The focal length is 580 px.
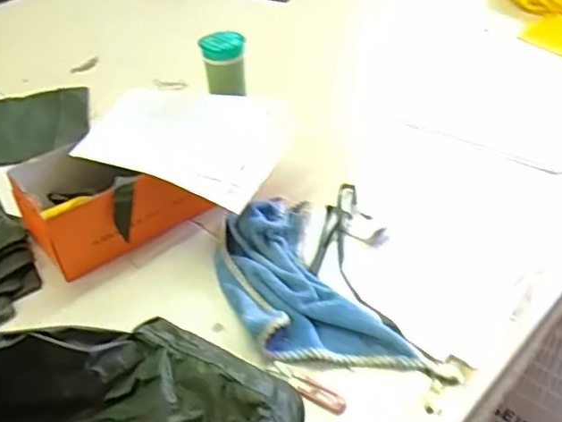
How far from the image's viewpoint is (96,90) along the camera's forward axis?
1.347 meters

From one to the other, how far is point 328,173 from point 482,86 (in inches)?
20.93

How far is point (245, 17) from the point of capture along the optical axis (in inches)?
65.64

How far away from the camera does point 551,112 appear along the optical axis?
1.187 metres

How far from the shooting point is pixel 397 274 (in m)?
0.801

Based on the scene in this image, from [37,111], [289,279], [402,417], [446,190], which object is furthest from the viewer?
[37,111]

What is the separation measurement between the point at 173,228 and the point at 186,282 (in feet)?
0.382

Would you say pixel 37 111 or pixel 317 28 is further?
pixel 317 28

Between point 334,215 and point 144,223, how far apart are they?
0.935 ft

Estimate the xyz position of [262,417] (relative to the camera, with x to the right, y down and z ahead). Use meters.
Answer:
(-0.018, 0.202, 0.569)

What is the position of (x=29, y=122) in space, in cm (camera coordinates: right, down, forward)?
(-50.7, -17.7, 117.1)

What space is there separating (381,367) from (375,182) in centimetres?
35.9

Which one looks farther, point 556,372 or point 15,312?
point 556,372

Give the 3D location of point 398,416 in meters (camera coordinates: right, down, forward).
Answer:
(0.128, 0.224, 0.634)

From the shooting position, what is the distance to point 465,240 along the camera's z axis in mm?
858

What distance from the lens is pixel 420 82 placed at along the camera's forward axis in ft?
4.317

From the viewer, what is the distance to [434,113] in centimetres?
118.0

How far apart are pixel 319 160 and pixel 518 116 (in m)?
0.473

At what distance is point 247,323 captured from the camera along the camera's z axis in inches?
27.63

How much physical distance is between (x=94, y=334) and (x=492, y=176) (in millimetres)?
687

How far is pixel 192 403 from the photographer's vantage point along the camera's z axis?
62.2cm

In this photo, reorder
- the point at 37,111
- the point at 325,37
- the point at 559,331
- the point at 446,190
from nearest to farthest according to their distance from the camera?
1. the point at 446,190
2. the point at 37,111
3. the point at 559,331
4. the point at 325,37

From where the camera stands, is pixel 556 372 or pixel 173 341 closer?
pixel 173 341
